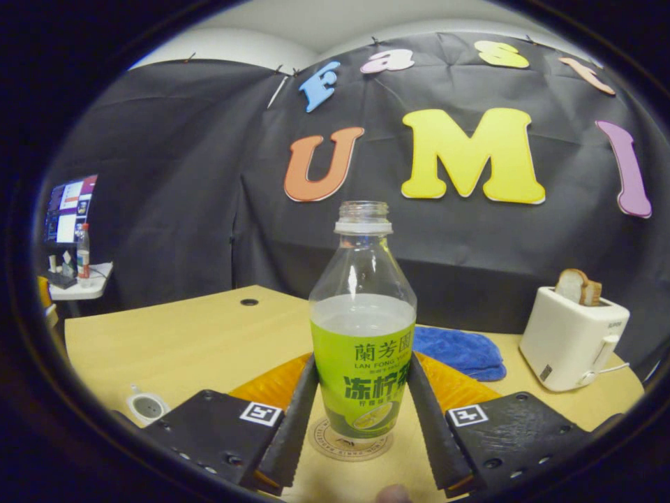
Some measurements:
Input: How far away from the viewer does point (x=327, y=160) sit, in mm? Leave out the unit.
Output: 718
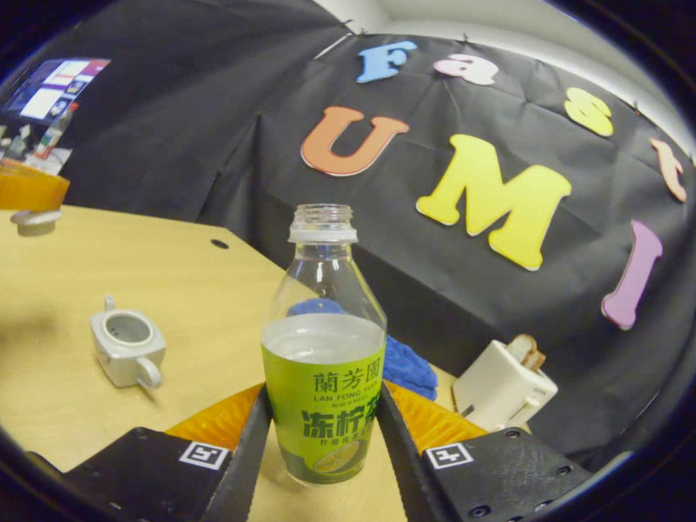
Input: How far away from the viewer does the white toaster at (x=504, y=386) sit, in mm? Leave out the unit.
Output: 335
